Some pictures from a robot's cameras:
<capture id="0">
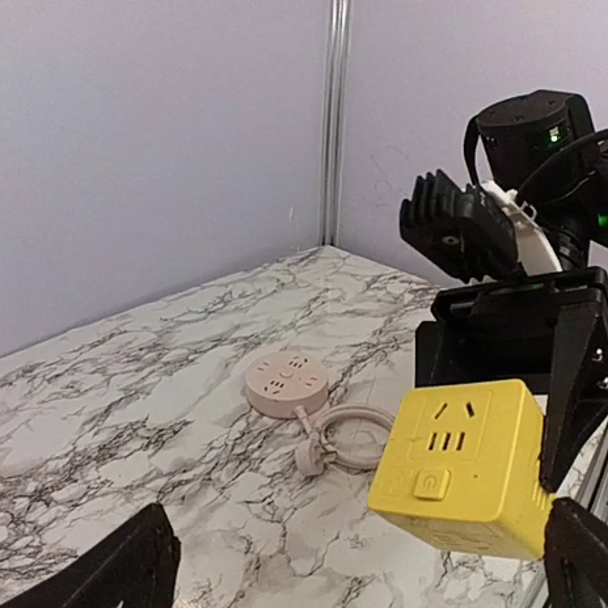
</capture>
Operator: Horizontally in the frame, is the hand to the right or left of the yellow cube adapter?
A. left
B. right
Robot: A.
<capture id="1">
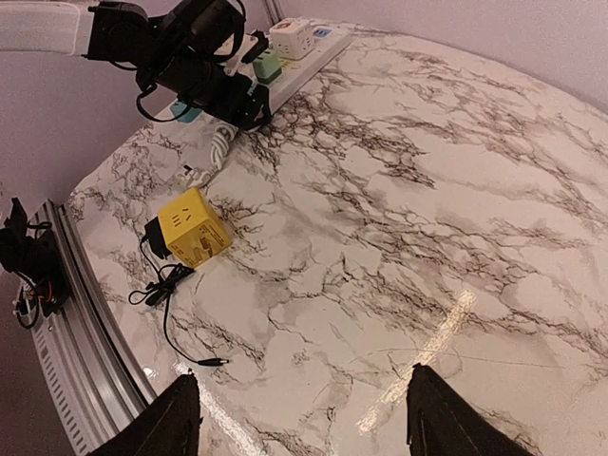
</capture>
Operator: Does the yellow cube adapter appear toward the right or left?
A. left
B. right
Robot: A.
